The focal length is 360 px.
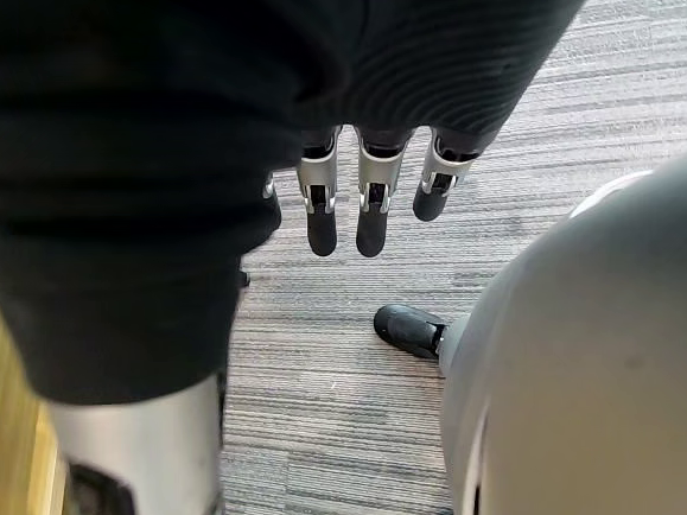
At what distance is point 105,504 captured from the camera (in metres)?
0.05

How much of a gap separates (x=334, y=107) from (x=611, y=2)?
737mm

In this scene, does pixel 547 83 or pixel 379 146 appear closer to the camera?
pixel 379 146

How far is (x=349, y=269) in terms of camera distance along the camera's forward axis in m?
0.60

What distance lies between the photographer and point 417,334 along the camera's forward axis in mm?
512

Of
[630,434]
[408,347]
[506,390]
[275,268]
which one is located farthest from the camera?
[275,268]

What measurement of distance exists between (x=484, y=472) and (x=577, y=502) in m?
0.03

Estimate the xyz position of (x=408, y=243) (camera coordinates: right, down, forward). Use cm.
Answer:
(10.5, -2.2, 57.7)

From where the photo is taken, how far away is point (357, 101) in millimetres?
65

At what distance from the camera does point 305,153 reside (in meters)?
0.11

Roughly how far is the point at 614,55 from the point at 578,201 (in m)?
0.23

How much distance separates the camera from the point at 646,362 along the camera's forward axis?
72 millimetres

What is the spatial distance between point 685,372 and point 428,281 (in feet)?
1.62

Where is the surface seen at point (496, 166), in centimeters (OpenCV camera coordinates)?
(23.7, -14.1, 55.9)

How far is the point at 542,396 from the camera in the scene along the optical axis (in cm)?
9.3

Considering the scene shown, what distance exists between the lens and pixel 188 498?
0.197 ft

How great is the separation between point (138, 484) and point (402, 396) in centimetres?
52.2

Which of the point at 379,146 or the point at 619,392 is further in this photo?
the point at 379,146

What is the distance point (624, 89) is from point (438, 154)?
1.947 ft

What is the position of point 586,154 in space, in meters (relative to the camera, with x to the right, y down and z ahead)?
(0.352, -0.149, 0.522)

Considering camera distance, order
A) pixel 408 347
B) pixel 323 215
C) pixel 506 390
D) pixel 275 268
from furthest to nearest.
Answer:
pixel 275 268, pixel 408 347, pixel 323 215, pixel 506 390

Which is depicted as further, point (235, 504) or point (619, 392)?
point (235, 504)

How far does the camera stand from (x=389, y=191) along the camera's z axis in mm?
146
